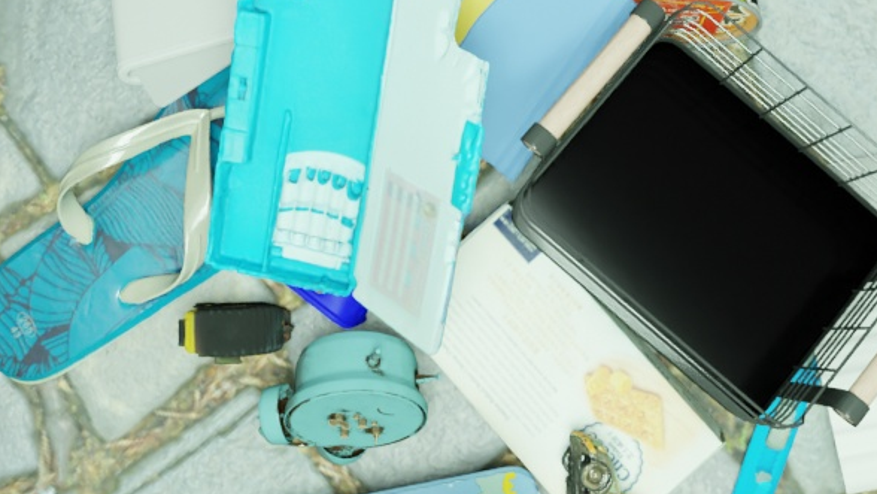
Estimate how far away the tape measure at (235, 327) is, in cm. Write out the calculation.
Edges: (178, 330), (292, 330)
Actual size ≈ 7.4 cm
Size in pixels = 292 - 178 = 114 px
Focal length ≈ 1370 px
Distance from the camera = focal length × actual size / size in pixels = 1370 × 7.4 / 114 = 88.9 cm
